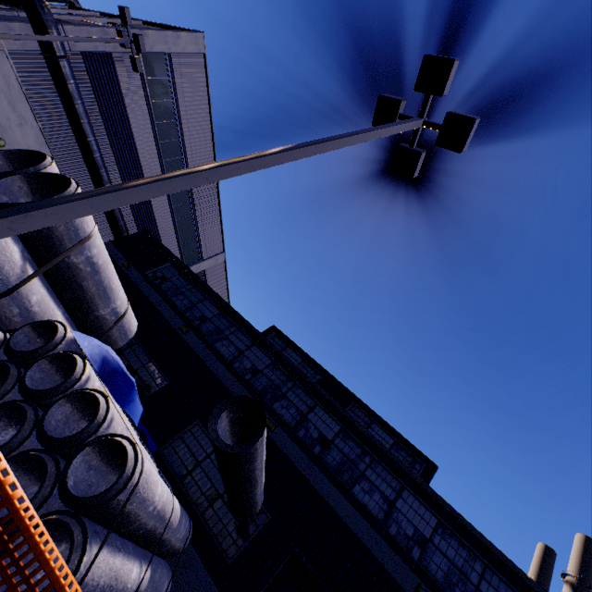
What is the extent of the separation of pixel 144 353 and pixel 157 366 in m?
1.03

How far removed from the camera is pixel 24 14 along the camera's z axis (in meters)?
17.7

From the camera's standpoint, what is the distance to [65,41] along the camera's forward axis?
12820 millimetres

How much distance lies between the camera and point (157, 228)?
2275 centimetres

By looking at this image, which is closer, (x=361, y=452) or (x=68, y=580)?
(x=68, y=580)

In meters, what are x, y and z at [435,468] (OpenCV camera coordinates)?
(6.12, 7.58, 13.01)

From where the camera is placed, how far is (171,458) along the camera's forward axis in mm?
9844

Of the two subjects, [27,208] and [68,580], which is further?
[27,208]

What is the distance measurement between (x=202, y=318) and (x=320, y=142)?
444 inches

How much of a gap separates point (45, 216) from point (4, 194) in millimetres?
7373

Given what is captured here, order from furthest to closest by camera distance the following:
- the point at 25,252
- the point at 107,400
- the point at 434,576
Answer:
the point at 434,576 > the point at 25,252 > the point at 107,400

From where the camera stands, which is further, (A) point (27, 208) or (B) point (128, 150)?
(B) point (128, 150)

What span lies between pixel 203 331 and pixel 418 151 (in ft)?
36.5

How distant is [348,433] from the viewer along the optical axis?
35.9 ft

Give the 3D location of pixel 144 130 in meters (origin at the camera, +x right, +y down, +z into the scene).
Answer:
(-9.50, -10.37, 18.59)

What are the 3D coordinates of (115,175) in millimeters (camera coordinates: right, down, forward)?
(-11455, -7646, 18750)

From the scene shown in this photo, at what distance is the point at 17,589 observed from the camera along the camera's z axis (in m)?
1.98

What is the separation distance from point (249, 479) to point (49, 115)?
19687 mm

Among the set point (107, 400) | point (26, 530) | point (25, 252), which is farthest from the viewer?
point (25, 252)

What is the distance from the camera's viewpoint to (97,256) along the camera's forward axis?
8.62 metres

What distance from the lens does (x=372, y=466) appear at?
10.2 meters

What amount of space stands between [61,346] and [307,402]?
27.4 ft

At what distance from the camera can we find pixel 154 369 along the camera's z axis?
12.2 m
